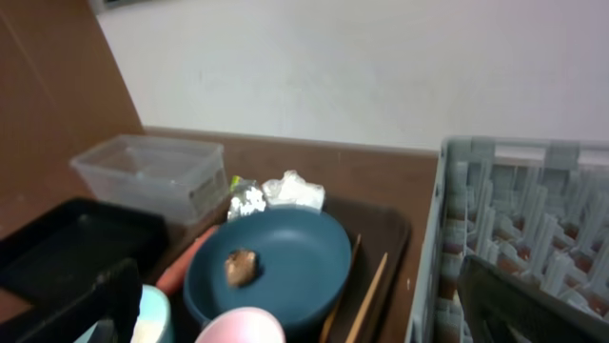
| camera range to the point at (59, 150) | 85.5 cm. |
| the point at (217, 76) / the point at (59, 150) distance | 49.9 cm. |
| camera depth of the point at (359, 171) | 60.6 cm. |
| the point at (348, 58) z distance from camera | 61.4 cm. |
